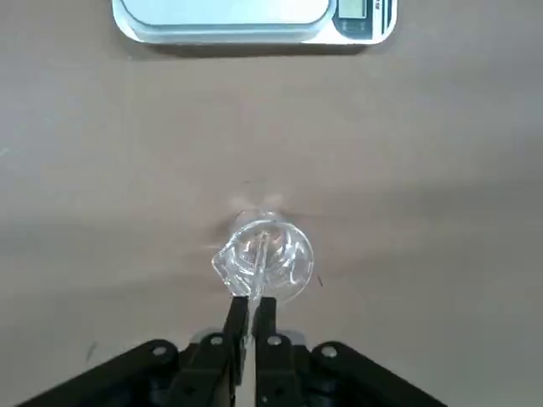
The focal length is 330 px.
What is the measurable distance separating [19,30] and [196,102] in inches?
5.19

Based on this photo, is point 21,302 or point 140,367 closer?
point 140,367

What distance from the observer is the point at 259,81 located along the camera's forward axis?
0.857 ft

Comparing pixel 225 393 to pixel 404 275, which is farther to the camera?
pixel 404 275

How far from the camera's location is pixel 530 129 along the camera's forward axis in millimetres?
295

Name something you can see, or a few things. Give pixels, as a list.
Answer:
- small beaker (294, 264)
- thin clear stick (260, 259)
- balance (224, 11)

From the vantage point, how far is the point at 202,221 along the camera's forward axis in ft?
0.89

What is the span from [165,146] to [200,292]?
12.5cm

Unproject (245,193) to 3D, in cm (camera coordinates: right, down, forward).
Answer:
(-2.3, -1.2, 27.3)

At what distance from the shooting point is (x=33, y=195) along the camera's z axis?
0.25 m

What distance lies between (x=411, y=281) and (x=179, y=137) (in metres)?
0.24

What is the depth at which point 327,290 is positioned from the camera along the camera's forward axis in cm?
29.5

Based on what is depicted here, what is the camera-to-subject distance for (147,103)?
0.832 feet

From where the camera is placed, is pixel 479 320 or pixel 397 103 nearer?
pixel 397 103

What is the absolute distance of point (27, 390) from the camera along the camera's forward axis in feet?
0.90

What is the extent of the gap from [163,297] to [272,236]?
11.8 centimetres

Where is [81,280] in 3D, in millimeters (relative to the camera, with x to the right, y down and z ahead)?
(-156, 59, 267)

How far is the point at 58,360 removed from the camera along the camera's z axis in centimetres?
27.5
